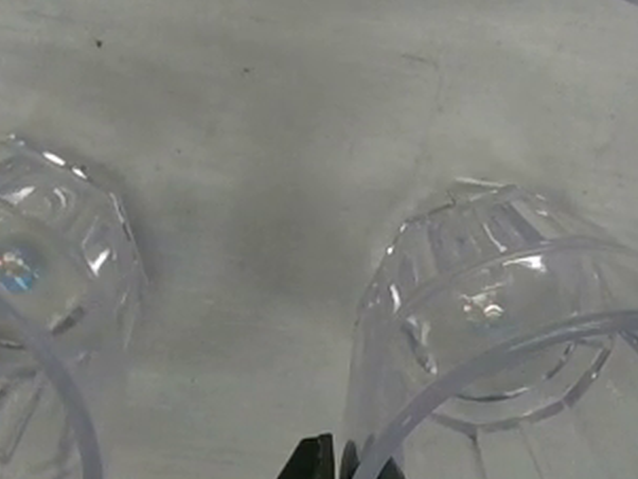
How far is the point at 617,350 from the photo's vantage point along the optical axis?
218mm

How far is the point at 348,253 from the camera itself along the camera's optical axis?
213 millimetres

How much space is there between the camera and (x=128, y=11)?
19.3cm

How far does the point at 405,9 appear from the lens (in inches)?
7.60

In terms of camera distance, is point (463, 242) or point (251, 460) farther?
point (251, 460)

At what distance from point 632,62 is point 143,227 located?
0.124m

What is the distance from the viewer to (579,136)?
0.203 metres

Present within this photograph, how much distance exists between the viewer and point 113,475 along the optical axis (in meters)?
0.235

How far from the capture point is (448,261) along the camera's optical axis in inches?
8.22

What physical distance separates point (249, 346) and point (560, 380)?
0.084 meters

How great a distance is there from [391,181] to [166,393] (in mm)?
84

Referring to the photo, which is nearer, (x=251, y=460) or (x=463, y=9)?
(x=463, y=9)

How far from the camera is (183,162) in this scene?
20.5 cm

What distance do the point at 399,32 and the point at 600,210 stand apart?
6.7cm

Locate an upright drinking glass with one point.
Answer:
(509, 321)

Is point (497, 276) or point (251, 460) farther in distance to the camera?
point (251, 460)

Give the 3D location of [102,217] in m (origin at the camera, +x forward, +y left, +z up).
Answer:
(0.208, 0.053, 0.005)

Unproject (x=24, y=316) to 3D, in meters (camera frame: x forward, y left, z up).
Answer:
(0.208, 0.073, -0.019)
